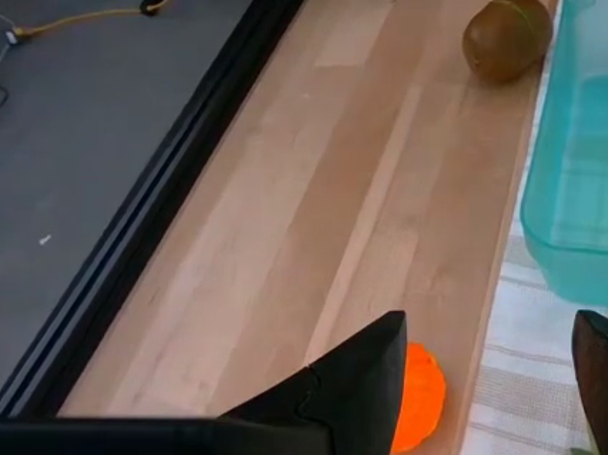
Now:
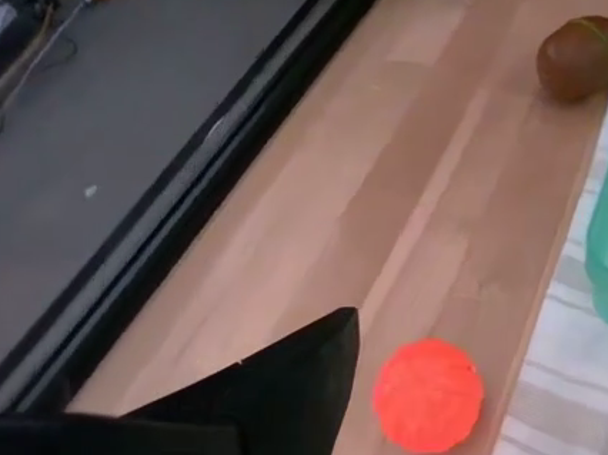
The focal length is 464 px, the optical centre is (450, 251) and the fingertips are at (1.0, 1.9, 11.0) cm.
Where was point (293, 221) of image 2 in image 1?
[242, 239]
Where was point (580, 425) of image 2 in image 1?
[544, 401]
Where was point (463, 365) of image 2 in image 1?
[423, 358]
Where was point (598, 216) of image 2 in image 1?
[530, 191]
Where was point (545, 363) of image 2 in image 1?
[506, 345]
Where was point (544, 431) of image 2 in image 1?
[511, 412]
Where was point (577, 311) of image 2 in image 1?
[530, 289]
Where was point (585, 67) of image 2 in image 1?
[512, 47]
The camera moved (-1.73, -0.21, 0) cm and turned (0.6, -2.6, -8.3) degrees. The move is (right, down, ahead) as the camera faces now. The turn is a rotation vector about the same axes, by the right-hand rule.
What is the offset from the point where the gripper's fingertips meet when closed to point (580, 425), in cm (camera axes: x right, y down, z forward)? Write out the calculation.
Same point in image 1: (544, 401)
Lens distortion: small
With the camera's turn undone = (544, 401) rotated by (-0.6, 2.6, 8.3) degrees = (543, 421)
Disparity in x = 543 - 580 = -37 px
Pixels from centre = 543 - 450 = 93 px
Depth = (focal length * move right - pixels from centre * move ahead) / disparity = (464 * (-1.73) - 93 * 0) / (-37) = (-802.72 - 0) / (-37) = -802.72 / (-37) = 21.7 cm
Right of the camera = (x - centre x) * depth / focal length = (580 - 450) * 21.7 / 464 = 6.1 cm
Down from the camera = (y - centre y) * depth / focal length = (425 - 251) * 21.7 / 464 = 8.1 cm
From the fingertips = (right, down, depth) - fingertips = (6.1, 8.1, 21.7) - (1.0, 1.9, 11.0) = (5.1, 6.2, 10.7) cm
Would closing now pinch that exact spot? no
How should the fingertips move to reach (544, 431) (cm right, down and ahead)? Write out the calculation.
Same point in image 1: (511, 412)
Lens distortion: small
With the camera's turn undone = (511, 412) rotated by (-0.6, 2.6, 8.3) degrees = (508, 427)
Disparity in x = 508 - 544 = -36 px
Pixels from centre = 508 - 450 = 58 px
Depth = (focal length * move right - pixels from centre * move ahead) / disparity = (464 * (-1.73) - 58 * 0) / (-36) = (-802.72 - 0) / (-36) = -802.72 / (-36) = 22.3 cm
Right of the camera = (x - centre x) * depth / focal length = (544 - 450) * 22.3 / 464 = 4.5 cm
Down from the camera = (y - centre y) * depth / focal length = (431 - 251) * 22.3 / 464 = 8.7 cm
From the fingertips = (right, down, depth) - fingertips = (4.5, 8.7, 22.3) - (1.0, 1.9, 11.0) = (3.5, 6.8, 11.3) cm
Would closing now pinch that exact spot? no
